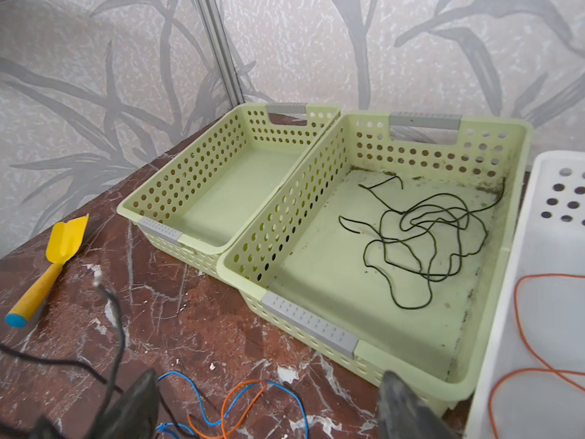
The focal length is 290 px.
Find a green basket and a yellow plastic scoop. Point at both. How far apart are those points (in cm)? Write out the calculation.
Green basket: pixel (300, 276), depth: about 34.4 cm
Yellow plastic scoop: pixel (68, 232), depth: about 51.8 cm
Offset across the image: about 39.2 cm
Depth offset = 51.8 - 34.4 = 17.4 cm
Total distance = sqrt(offset across the image^2 + depth offset^2) = sqrt(39.2^2 + 17.4^2) = 42.9 cm
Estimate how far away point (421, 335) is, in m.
0.266
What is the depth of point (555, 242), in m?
0.288
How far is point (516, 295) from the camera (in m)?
0.265
